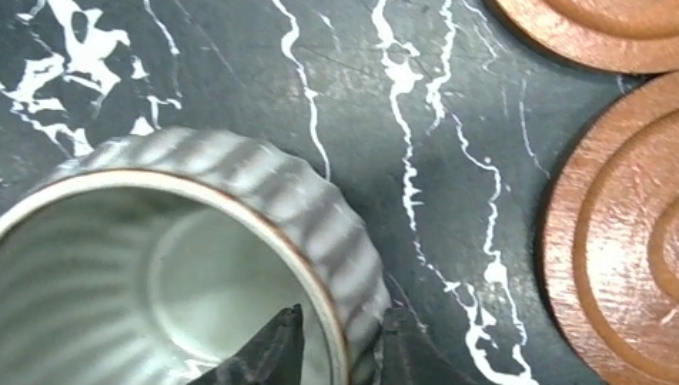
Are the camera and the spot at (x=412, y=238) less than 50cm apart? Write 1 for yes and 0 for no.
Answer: 1
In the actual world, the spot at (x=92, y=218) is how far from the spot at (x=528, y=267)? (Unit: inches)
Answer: I get 5.2in.
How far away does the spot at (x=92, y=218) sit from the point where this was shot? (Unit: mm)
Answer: 164mm.
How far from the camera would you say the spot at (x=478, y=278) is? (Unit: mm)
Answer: About 199mm from the camera.
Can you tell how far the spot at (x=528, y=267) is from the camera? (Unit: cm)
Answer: Roughly 19.7cm from the viewpoint.
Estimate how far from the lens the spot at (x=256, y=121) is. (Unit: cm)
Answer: That's 20.1cm.
